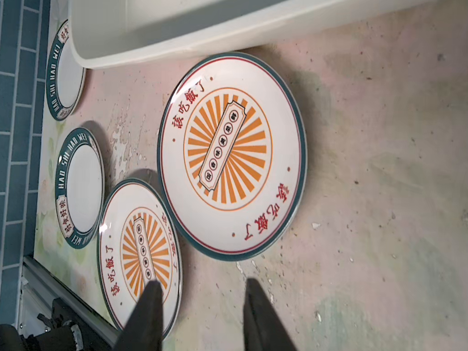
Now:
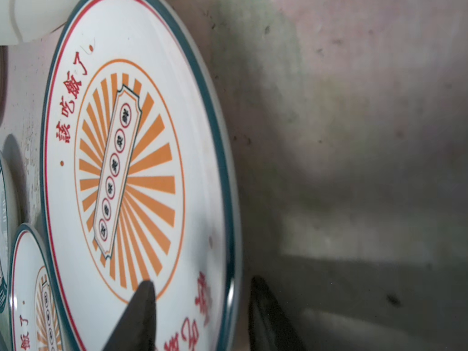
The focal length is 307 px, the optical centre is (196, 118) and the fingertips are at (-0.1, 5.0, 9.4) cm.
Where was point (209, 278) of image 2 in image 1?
[287, 184]
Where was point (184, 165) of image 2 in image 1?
[274, 140]
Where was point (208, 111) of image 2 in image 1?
[295, 115]
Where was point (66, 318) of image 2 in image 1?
[179, 224]
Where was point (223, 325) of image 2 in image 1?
[295, 199]
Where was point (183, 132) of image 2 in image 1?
[274, 125]
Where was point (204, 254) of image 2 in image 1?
[284, 175]
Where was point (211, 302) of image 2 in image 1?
[288, 192]
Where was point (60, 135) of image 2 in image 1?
[174, 123]
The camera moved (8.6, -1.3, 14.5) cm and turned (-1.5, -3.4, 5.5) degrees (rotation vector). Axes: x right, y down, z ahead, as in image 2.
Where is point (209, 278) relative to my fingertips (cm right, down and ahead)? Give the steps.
In image 1: (287, 184)
Lens distortion: small
Corrected for the turn = (287, 184) rotated by (1.5, 3.4, -5.5) degrees = (312, 167)
Parallax in y = 167 − 278 = -111 px
Pixels from centre = 167 − 118 = 49 px
Depth = (focal length × move down − pixels from centre × move ahead) ÷ parallax = (307 × (-1.3) − 49 × 14.5) ÷ (-111) = (-399.1 − 710.5) ÷ (-111) = -1109.6 ÷ (-111) = 10.0 cm
Right of the camera ≈ 0.4 cm
Down from the camera ≈ 4.9 cm
From the fingertips = (right, down, depth) − fingertips = (0.4, 4.9, 10.0) − (-0.1, 5.0, 9.4) = (0.5, -0.1, 0.6) cm
Between the fingers? maybe
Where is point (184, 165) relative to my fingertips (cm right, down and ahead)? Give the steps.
In image 1: (274, 140)
Lens distortion: small
Corrected for the turn = (274, 140) rotated by (1.5, 3.4, -5.5) degrees = (295, 124)
Parallax in x = 295 − 184 = 111 px
Pixels from centre = 295 − 196 = 99 px
Depth = (focal length × move right − pixels from centre × move ahead) ÷ parallax = (307 × 8.6 − 99 × 14.5) ÷ 111 = (2640.2 − 1435.5) ÷ 111 = 1204.7 ÷ 111 = 10.9 cm
Right of the camera ≈ -0.4 cm
Down from the camera ≈ 1.5 cm
From the fingertips = (right, down, depth) − fingertips = (-0.4, 1.5, 10.9) − (-0.1, 5.0, 9.4) = (-0.3, -3.5, 1.5) cm
Between the fingers? no
